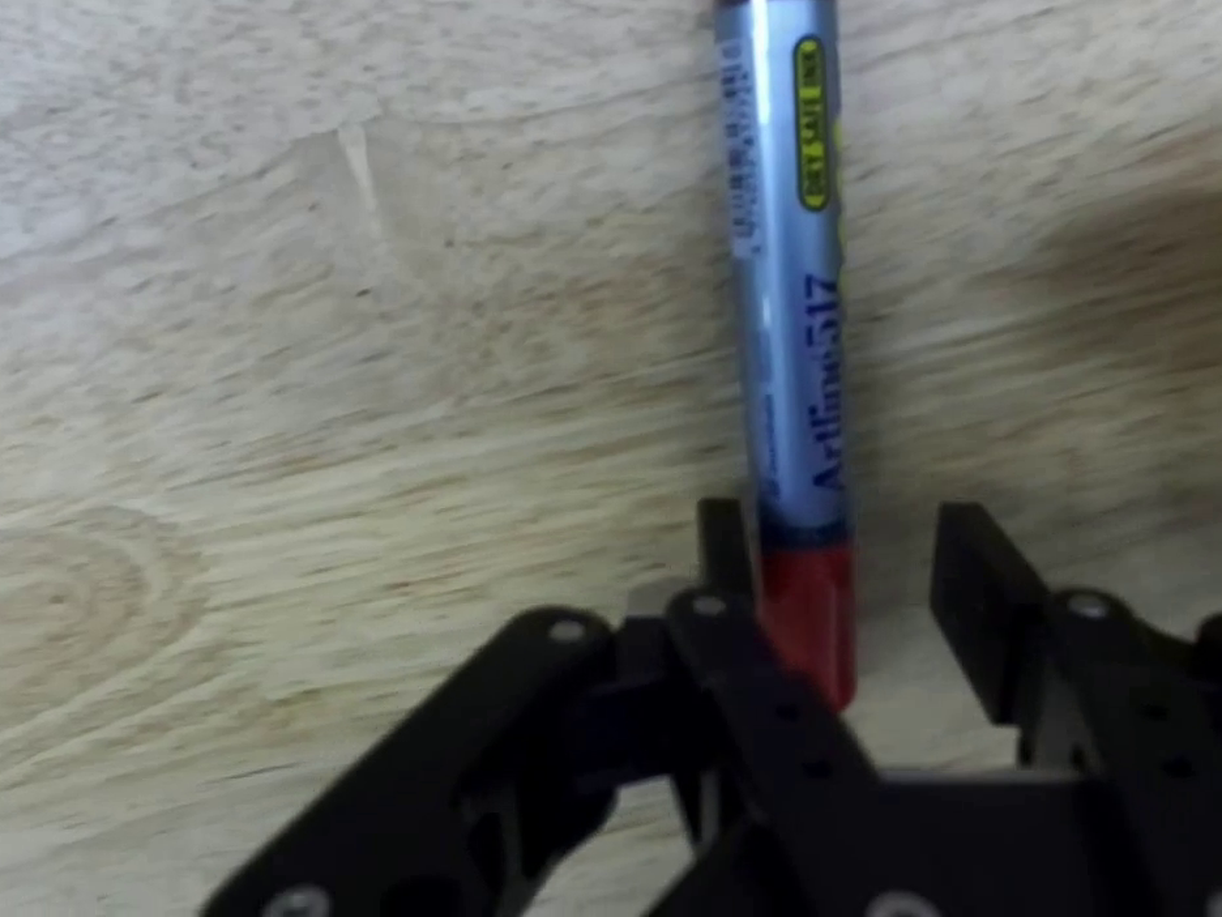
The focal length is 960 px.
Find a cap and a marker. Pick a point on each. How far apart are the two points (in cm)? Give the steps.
Cap: at (806, 608), depth ≈ 16.6 cm
Marker: at (806, 340), depth ≈ 15.1 cm
Offset in the image plane ≈ 4.5 cm
Depth offset = 16.6 - 15.1 = 1.5 cm
Total distance = √(offset in the image plane² + depth offset²) = √(4.5² + 1.5²) = 4.7 cm
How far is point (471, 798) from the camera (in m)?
0.092
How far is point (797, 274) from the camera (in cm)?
14.7
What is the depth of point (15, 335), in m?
0.166
